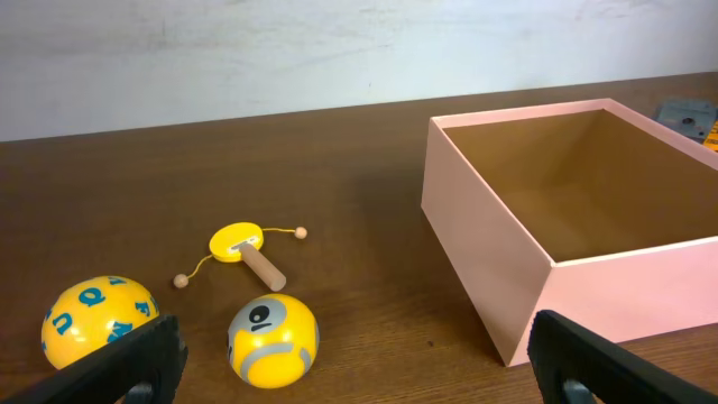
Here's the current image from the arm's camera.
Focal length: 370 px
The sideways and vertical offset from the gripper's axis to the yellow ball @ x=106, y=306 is 15.7 centimetres left and 8.4 centimetres down.
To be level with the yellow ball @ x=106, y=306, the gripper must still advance 10.1 centimetres.
